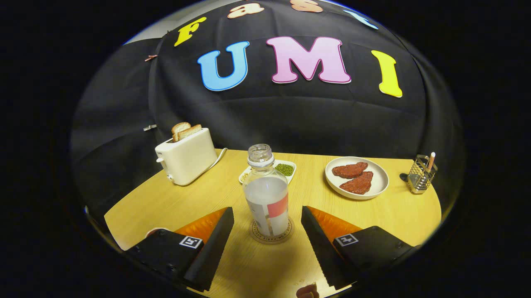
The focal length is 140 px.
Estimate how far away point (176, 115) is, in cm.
72.3
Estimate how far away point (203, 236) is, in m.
0.076
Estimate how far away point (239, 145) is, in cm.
70.5
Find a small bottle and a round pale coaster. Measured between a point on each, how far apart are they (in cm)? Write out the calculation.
Small bottle: pixel (264, 183), depth ≈ 14.3 cm
Round pale coaster: pixel (264, 239), depth ≈ 20.6 cm
Difference in the image plane ≈ 14.6 cm
Depth difference = 20.6 - 14.3 = 6.3 cm
Distance = √(difference in the image plane² + depth difference²) = √(14.6² + 6.3²) = 15.9 cm
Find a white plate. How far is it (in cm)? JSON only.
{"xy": [380, 178], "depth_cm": 28.8}
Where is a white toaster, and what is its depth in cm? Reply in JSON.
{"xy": [187, 156], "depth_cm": 39.3}
